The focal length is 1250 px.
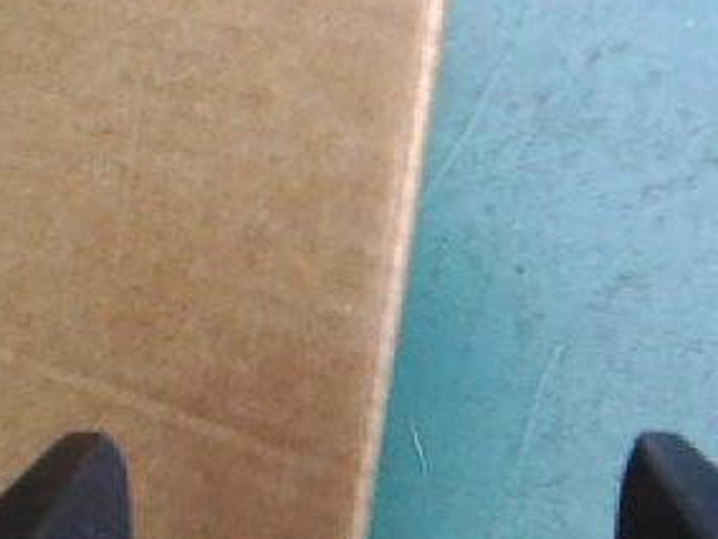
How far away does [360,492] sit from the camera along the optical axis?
0.154m

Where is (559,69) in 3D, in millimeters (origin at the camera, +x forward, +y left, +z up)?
(261, -42, 42)

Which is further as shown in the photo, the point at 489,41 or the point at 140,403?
the point at 489,41

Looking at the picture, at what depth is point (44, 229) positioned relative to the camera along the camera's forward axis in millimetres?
188

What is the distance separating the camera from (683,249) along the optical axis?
0.265m

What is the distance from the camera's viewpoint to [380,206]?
5.93 inches

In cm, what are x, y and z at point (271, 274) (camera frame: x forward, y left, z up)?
(16.1, 1.1, -0.1)

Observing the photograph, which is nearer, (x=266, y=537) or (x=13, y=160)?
(x=266, y=537)

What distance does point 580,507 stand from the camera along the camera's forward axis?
0.884 ft

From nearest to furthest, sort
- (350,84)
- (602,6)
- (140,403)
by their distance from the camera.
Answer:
(350,84)
(140,403)
(602,6)

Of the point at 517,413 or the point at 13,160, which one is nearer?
the point at 13,160

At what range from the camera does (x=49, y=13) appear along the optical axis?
7.36 inches

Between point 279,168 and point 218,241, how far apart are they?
0.014 m

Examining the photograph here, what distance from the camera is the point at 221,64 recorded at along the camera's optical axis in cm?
16.6

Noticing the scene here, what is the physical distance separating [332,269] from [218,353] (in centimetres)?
2.2

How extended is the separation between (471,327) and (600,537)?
5.2cm

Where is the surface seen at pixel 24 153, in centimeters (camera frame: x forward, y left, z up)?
(19.1, 5.1, 1.8)

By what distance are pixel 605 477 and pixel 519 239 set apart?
0.176ft

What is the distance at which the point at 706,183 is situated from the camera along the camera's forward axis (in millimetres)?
263

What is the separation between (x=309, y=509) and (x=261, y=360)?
0.020 meters

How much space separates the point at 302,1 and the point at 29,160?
5.7 cm

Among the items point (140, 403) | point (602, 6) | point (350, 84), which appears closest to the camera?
point (350, 84)

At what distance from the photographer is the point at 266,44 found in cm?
16.1
